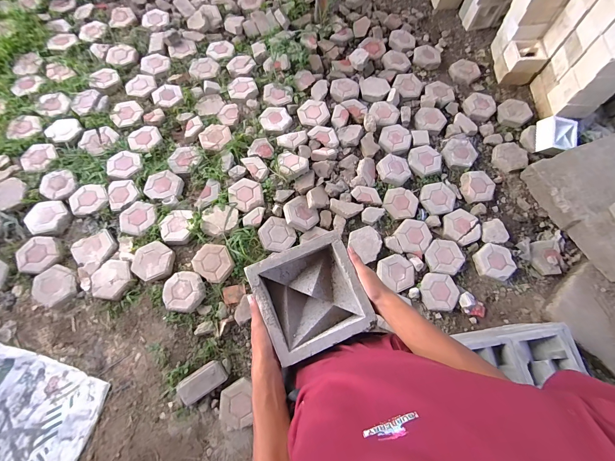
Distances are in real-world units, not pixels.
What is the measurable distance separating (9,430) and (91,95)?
1.906 metres

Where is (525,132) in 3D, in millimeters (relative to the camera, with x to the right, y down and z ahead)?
(1458, -658, 1874)

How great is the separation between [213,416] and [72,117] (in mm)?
2015

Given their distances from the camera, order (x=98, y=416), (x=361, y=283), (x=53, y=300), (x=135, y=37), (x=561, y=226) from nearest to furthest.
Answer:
1. (x=361, y=283)
2. (x=98, y=416)
3. (x=53, y=300)
4. (x=561, y=226)
5. (x=135, y=37)

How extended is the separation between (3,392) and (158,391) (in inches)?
27.09

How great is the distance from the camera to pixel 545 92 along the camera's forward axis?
1.929 meters

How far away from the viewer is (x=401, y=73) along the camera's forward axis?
201.7 cm

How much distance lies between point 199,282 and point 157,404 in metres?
0.570

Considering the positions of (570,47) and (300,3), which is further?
(300,3)

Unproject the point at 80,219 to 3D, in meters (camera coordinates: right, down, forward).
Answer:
(-1.295, -0.063, 1.593)

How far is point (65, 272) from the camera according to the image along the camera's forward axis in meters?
1.433

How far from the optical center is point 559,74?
1799 mm

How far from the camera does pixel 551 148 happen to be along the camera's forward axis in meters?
1.774

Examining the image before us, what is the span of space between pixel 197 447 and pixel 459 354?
135.6 cm

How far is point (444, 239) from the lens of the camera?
1.669 metres

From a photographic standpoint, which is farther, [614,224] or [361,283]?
[614,224]

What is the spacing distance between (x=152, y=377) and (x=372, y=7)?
293.4 centimetres

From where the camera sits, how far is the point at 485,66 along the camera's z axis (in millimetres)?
2114

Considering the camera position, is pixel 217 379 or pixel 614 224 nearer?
pixel 217 379

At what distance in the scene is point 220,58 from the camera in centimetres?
204.5

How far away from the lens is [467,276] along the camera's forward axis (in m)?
1.628

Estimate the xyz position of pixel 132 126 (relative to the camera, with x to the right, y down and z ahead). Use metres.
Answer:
(-1.136, -0.674, 1.818)

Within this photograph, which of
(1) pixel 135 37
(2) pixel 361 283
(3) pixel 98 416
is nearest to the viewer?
(2) pixel 361 283
